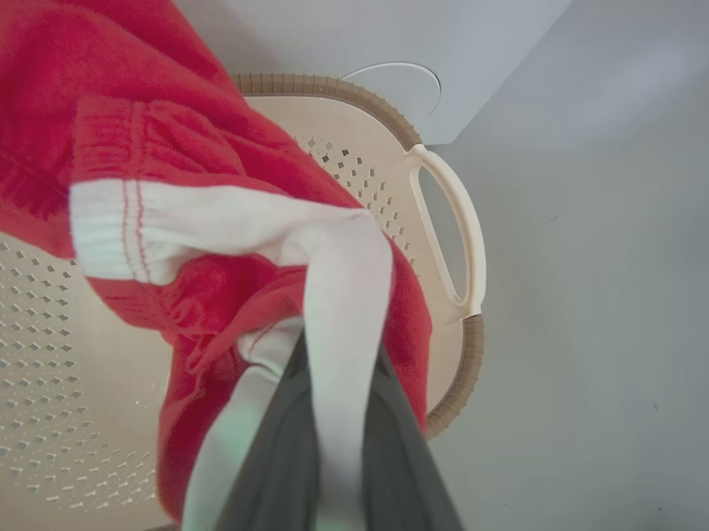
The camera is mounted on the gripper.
> Quick one: how much further out is the spot at pixel x=418, y=65 than the spot at pixel x=252, y=53? Answer in cm.
5.3cm
> How far into the scene is the spot at pixel x=466, y=449, counting from the camera? Answer in cm.
37.0cm
> From the camera's point of view, is the spot at pixel x=368, y=22 or the spot at pixel x=413, y=71 farther away?
the spot at pixel x=413, y=71
> What's the depth of the spot at pixel x=262, y=81 in this frame? Answer in cm.
23.4cm
